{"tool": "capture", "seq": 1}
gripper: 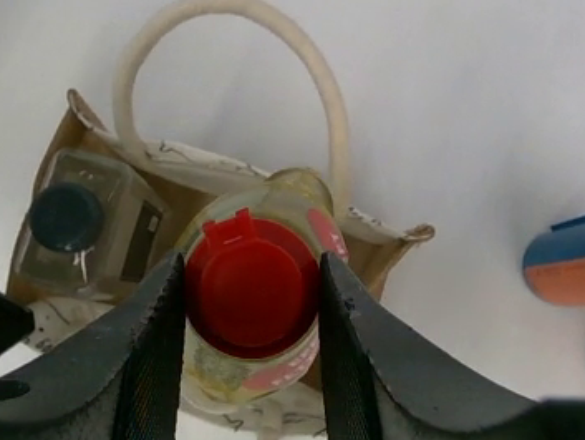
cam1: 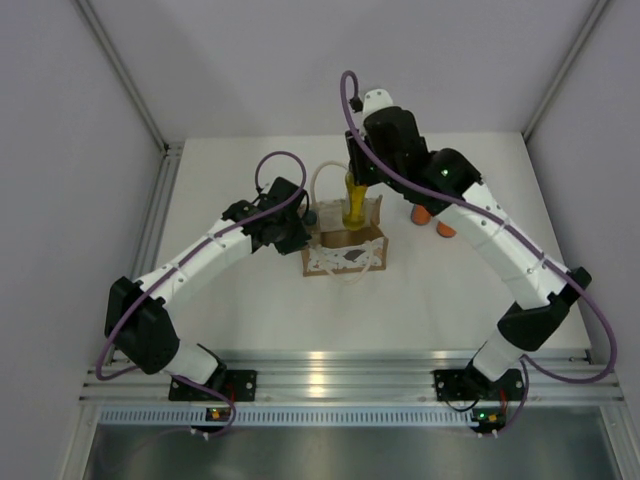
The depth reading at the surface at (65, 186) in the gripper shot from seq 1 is 320 millimetres.
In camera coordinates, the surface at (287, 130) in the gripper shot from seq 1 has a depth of 509 millimetres.
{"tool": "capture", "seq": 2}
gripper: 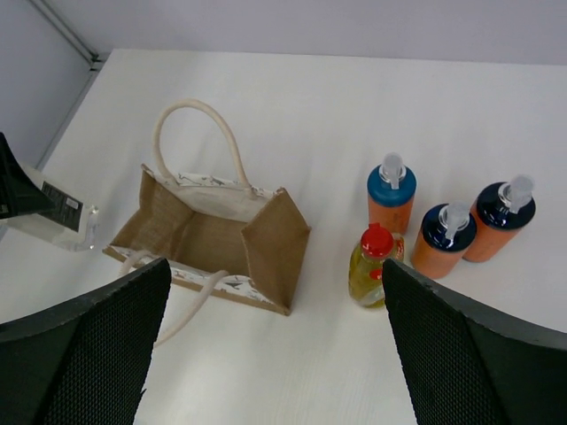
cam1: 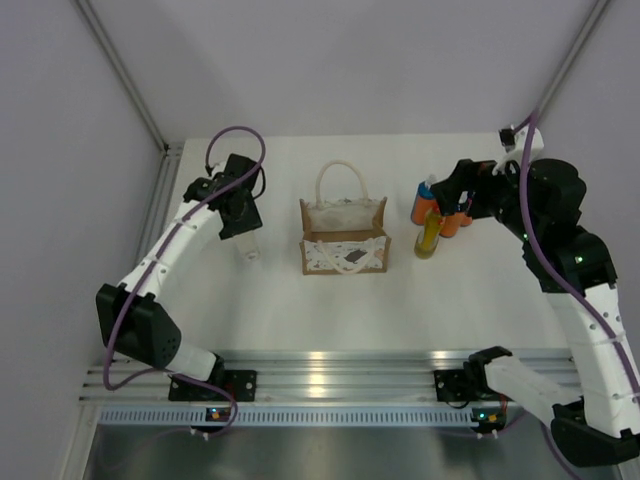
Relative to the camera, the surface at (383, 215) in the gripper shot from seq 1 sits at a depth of 502 millimetres.
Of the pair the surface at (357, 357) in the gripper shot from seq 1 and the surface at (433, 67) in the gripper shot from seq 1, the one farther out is the surface at (433, 67) in the gripper shot from seq 1.
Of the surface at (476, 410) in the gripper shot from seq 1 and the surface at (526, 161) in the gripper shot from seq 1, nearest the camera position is the surface at (476, 410) in the gripper shot from seq 1.
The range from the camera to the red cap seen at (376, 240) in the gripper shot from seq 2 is 311 millimetres.
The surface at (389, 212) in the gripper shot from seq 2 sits 416 millimetres from the camera.
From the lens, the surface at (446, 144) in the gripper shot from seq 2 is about 550 millimetres away.
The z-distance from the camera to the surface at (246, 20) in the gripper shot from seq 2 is 660 millimetres.
